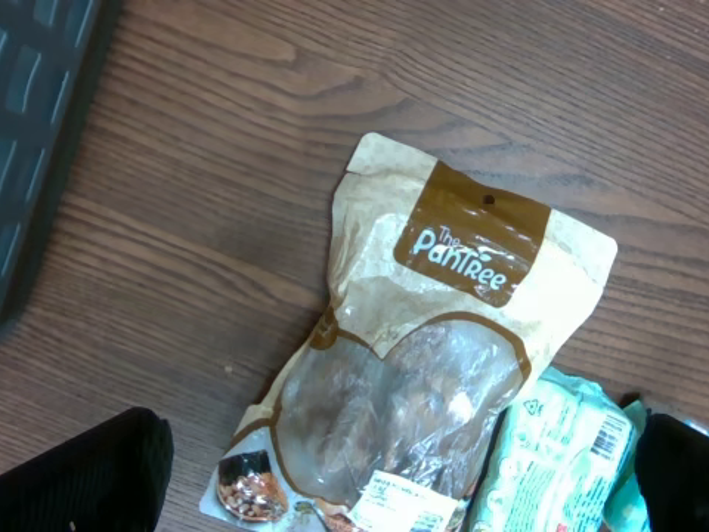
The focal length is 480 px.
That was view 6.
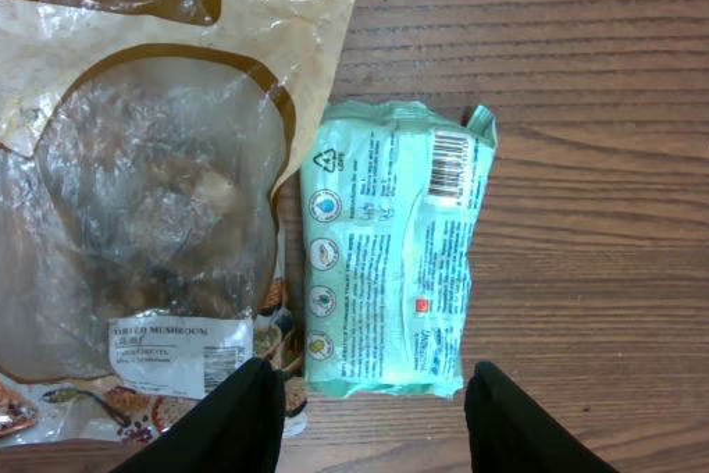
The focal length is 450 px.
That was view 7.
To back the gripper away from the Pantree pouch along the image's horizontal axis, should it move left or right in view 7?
Right.
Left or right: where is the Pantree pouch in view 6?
Right.
